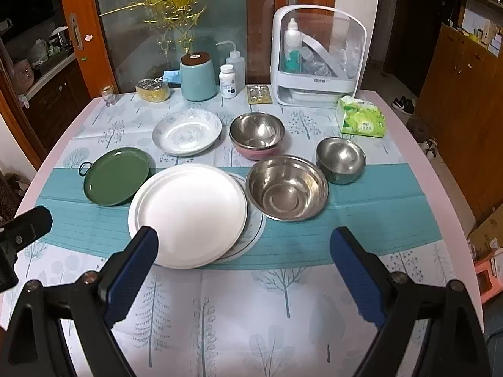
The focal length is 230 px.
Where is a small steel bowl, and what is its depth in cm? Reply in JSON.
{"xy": [340, 159], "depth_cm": 46.8}
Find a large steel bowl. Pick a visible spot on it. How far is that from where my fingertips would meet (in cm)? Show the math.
Where the fingertips would meet: at (245, 227), depth ≈ 12.9 cm
Large steel bowl: at (286, 187), depth ≈ 45.7 cm
Ahead = object depth - fingertip depth = 45.7 - 12.9 = 32.8 cm
Right of the fingertips ≈ 8.5 cm
Down from the fingertips ≈ 1.1 cm
Distance = √(ahead² + right² + down²) = √(32.8² + 8.5² + 1.1²) = 33.9 cm
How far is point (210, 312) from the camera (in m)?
0.30
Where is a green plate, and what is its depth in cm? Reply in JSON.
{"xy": [115, 175], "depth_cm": 48.4}
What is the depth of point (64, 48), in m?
1.30
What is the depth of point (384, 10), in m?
2.15
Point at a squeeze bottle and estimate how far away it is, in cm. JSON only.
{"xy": [236, 65], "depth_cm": 67.7}
